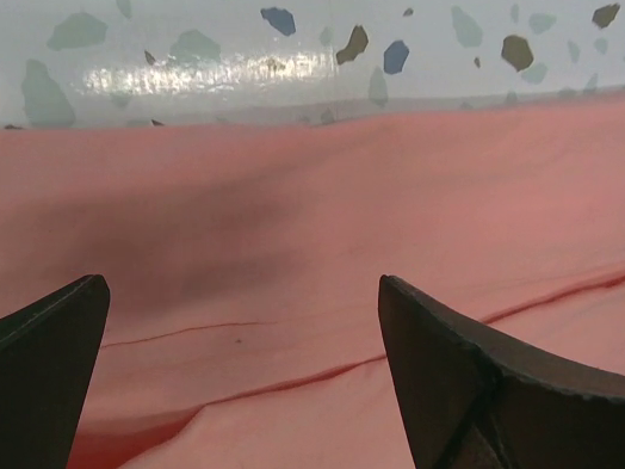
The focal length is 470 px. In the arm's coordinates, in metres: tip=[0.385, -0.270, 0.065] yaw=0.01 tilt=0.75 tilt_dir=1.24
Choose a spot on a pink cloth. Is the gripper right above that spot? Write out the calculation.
Pink cloth: pixel (241, 245)
Going straight down, the gripper lands at: (209, 249)
Offset right in the image ≈ 0.014 m
Offset up in the image ≈ 0.001 m
Image right, in the arm's axes = (cos(yaw), sin(yaw)) = (cos(0.01), sin(0.01)) = (1.000, 0.010)
Image up, in the arm's axes = (-sin(yaw), cos(yaw)) = (-0.010, 1.000)
Move = offset right * image right + offset up * image up = 0.014 * (1.000, 0.010) + 0.001 * (-0.010, 1.000) = (0.014, 0.001) m
Target = tip + move = (0.385, -0.270) + (0.014, 0.001) = (0.399, -0.269) m
Distance to move = sqrt(0.014^2 + 0.001^2) = 0.014 m
Lined up (within 0.02 m)? 0.014 < 0.02, so yes
